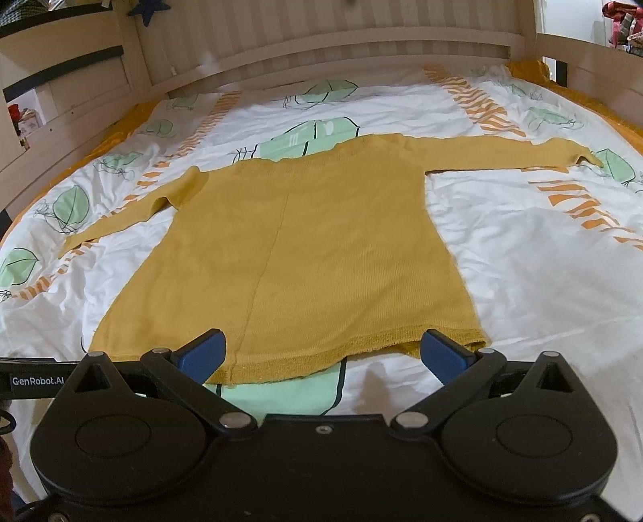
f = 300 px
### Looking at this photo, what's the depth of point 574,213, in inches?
10.0 inches

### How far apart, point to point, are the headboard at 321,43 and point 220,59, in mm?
466 millimeters

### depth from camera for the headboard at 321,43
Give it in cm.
102.2 centimeters

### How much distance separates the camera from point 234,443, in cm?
4.9 centimeters

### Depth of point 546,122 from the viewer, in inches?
19.1 inches

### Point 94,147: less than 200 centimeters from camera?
yes

